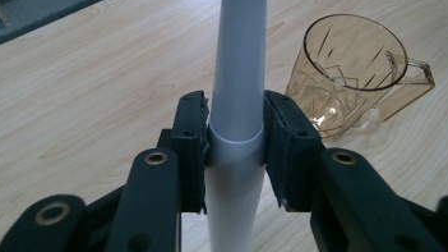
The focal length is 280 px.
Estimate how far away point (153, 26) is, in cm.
36.9
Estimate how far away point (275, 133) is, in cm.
8.7
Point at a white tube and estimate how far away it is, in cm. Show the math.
Pixel: (234, 172)
Endpoints: (213, 98), (262, 98)
Size in the image = 262 - 213 = 49 px
True size: about 1.6 cm
Distance from the camera = focal length * true size / size in the image = 280 * 1.6 / 49 = 9.1 cm
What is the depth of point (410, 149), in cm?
27.2
